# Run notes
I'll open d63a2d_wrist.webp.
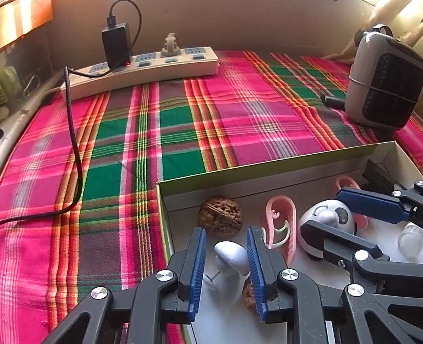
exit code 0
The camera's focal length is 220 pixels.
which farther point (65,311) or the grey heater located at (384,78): grey heater located at (384,78)
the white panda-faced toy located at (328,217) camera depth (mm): 130
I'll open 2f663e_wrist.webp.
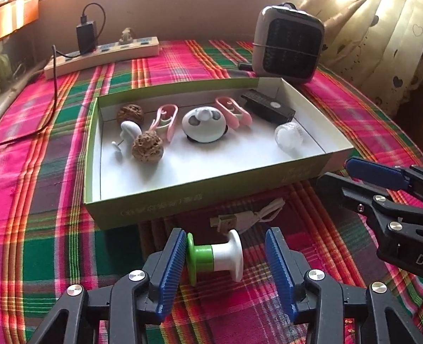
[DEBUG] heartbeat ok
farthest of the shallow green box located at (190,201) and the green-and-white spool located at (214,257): shallow green box
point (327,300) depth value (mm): 57
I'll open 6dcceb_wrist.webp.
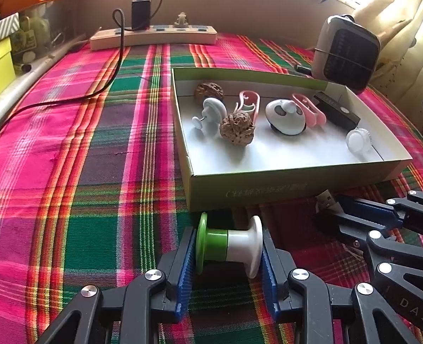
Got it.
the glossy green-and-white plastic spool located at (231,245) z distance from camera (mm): 100
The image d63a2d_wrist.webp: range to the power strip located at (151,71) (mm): 288
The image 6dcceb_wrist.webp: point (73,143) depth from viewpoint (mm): 167
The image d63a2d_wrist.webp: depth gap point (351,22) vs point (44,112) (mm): 109
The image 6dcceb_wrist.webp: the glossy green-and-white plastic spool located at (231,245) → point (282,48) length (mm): 525
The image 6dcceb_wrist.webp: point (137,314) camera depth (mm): 57
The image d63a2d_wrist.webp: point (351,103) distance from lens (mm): 227
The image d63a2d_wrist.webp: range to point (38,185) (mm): 173
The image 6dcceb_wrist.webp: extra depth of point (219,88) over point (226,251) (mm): 106
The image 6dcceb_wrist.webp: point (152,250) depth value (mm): 120
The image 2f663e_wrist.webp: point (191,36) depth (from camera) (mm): 529
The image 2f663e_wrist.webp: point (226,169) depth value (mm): 197
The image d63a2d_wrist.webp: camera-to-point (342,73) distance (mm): 375
